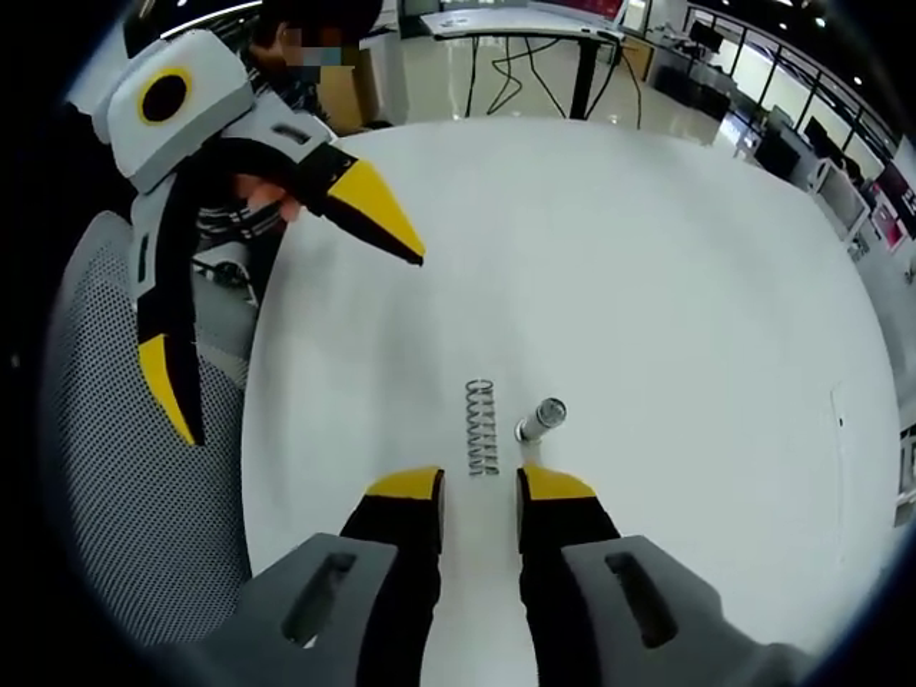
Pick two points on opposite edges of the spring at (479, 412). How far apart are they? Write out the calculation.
Real size ≈ 5.5 cm
Opposite edges: (477, 379), (483, 474)
Size in pixels = √((483 − 477)² + (474 − 379)²) = 95 px
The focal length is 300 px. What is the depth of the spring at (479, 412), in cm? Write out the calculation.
Distance from the camera = focal length × real size / size in pixels = 300 × 5.5 / 95 = 17.4 cm
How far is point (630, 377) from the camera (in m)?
0.174
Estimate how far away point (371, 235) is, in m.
0.111
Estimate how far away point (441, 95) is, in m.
1.920
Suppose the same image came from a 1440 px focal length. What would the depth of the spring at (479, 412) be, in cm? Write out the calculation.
Distance from the camera = focal length × real size / size in pixels = 1440 × 5.5 / 95 = 83.4 cm
